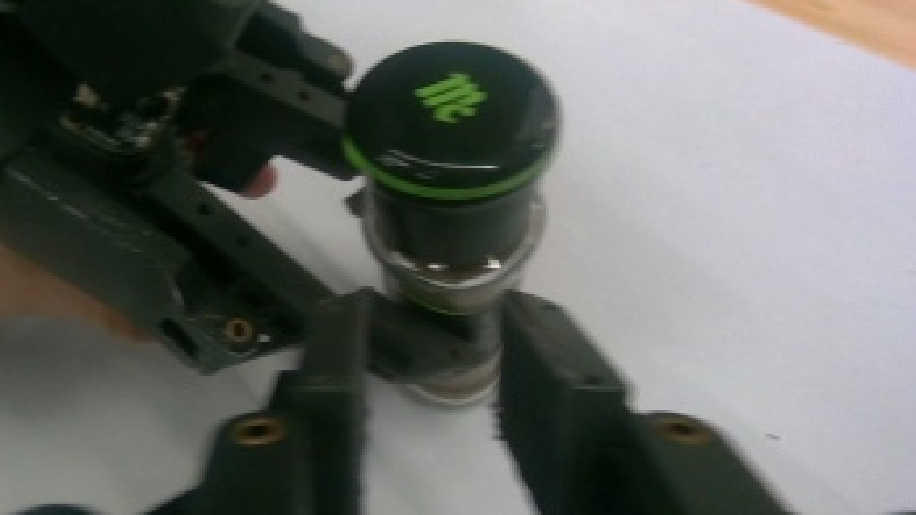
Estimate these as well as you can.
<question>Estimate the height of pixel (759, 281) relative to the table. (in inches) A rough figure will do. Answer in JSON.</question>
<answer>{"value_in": 0}</answer>
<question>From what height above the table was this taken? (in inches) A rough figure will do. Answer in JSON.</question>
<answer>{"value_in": 7}</answer>
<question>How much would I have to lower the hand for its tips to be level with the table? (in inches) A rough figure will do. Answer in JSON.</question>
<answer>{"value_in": 3}</answer>
